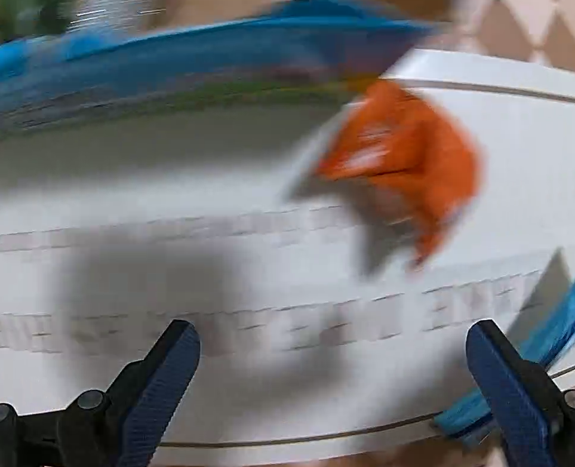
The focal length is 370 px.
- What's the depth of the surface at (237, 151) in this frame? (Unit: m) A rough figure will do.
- 0.19m
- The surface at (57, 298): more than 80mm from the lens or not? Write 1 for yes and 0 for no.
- 1
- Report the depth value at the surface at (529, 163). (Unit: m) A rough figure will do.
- 0.20m
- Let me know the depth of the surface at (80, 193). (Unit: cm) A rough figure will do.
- 19cm
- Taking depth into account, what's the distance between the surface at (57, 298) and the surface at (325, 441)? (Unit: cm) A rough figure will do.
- 20cm
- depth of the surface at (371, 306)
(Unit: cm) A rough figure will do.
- 21cm
